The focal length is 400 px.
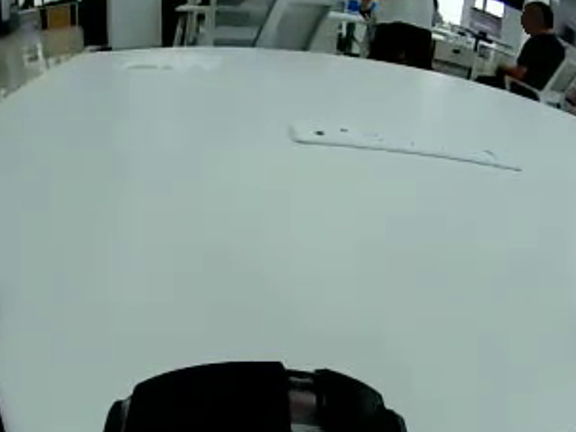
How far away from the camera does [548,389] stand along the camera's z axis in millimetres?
171

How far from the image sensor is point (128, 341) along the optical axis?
7.01 inches

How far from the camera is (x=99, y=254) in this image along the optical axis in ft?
0.752

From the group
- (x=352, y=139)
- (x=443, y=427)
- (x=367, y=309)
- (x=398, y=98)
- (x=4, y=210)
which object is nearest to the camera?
(x=443, y=427)

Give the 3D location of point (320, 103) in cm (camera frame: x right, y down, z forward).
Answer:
(4.2, -14.7, 51.3)

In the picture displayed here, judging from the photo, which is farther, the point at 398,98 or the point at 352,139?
the point at 398,98

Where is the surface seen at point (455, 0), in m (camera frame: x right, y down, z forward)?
(2.504, -3.316, 5.126)

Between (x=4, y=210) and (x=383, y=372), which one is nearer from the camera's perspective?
(x=383, y=372)

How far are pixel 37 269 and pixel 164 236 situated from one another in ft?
0.279

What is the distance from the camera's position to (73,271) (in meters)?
0.214

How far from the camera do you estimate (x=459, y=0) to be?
5.101 metres

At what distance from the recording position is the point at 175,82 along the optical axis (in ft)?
1.825

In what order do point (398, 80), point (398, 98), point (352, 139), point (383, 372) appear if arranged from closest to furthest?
point (383, 372) → point (352, 139) → point (398, 98) → point (398, 80)

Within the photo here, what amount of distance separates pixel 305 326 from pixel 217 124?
28.0 cm

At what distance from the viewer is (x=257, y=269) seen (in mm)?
232

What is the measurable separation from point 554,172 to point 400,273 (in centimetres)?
35.9

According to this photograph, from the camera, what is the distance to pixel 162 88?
526mm

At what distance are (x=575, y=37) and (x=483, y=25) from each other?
4.672 ft

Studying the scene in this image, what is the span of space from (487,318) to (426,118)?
371 mm

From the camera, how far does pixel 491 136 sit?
51.2 centimetres

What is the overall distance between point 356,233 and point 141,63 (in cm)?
57.8

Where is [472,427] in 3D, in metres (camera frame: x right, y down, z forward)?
(0.086, 0.094, 0.153)

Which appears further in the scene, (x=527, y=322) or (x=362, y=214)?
(x=362, y=214)
